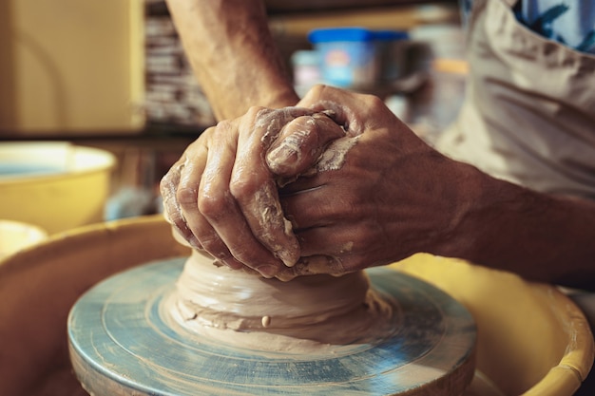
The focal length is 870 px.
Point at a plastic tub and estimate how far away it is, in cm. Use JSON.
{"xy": [358, 55], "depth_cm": 138.2}
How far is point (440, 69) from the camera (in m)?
1.40
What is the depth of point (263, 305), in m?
0.55
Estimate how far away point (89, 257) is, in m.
0.72
